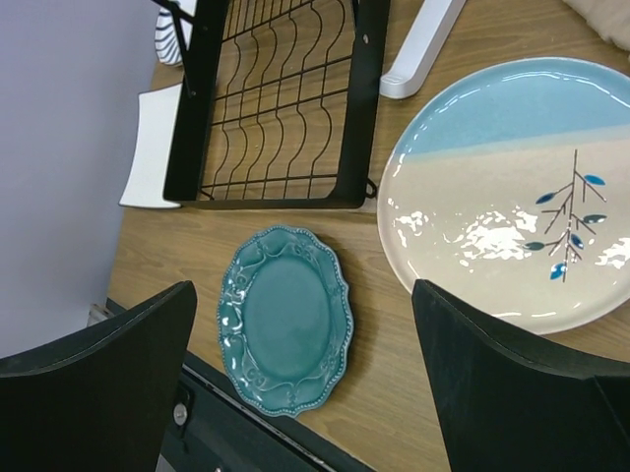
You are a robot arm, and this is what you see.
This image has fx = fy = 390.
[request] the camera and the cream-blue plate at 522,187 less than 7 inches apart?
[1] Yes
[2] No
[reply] 2
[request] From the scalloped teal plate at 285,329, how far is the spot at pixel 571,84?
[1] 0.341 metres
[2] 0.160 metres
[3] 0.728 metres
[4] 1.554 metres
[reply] 1
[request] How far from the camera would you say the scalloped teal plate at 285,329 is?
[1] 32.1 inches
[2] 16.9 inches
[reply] 2
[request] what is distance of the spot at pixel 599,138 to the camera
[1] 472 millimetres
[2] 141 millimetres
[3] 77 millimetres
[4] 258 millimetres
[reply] 4
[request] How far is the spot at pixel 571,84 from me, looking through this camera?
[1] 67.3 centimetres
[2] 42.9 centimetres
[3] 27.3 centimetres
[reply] 3
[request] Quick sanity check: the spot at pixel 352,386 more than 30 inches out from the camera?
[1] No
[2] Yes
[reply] 1
